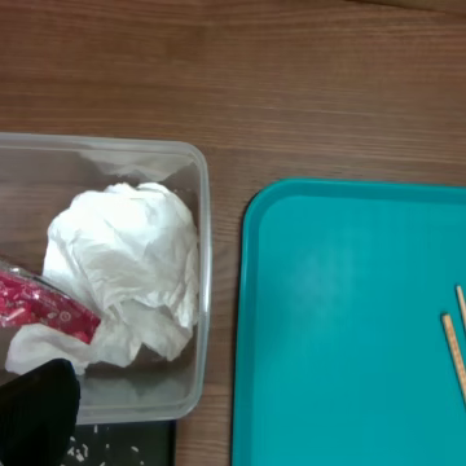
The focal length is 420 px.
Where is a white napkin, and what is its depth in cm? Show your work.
Pixel: (122, 247)
Edges: (101, 192), (101, 360)
Span in the image = 360 - 192 = 168 px
True span ≈ 13.8 cm
Distance from the camera = focal length · true span / span in the image = 420 · 13.8 / 168 = 34.5 cm
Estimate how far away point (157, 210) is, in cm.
35.8
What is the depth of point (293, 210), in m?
0.391
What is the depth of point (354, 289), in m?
0.391
